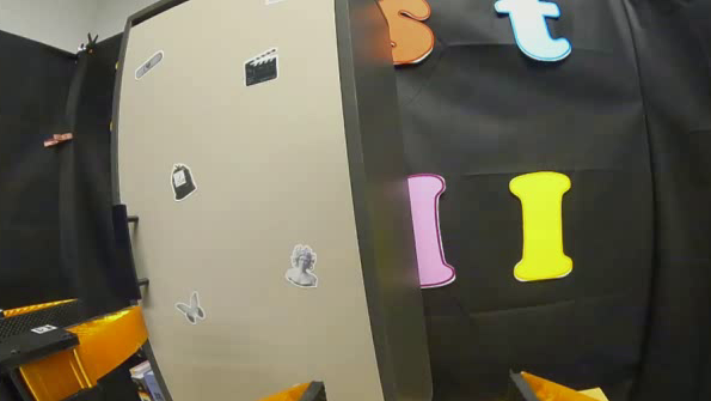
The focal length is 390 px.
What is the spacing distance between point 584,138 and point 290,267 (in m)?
0.754

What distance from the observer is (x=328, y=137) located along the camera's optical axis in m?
0.379

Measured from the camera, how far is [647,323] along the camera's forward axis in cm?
73.9

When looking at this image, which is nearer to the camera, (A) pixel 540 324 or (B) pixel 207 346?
(B) pixel 207 346

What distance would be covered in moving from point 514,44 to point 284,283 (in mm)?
801

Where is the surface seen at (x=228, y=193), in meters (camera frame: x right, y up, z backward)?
(-0.141, 0.009, -0.413)

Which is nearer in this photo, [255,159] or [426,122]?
[255,159]

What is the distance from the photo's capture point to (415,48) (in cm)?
83.7

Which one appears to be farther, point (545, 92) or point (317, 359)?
point (545, 92)

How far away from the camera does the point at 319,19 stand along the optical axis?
15.01 inches

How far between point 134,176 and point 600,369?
110.8 cm

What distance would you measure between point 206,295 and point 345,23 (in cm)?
38.6

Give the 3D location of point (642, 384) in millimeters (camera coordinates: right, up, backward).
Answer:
(751, -568, -710)

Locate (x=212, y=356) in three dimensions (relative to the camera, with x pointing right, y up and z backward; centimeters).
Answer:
(-19.3, -22.4, -44.1)

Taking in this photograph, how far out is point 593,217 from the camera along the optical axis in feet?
2.540

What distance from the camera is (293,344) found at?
399 mm

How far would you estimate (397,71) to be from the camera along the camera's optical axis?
0.850 metres

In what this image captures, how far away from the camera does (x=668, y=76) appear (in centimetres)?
63.8

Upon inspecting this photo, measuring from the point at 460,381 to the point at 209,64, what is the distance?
0.917 meters

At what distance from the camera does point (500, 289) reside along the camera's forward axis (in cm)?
81.7
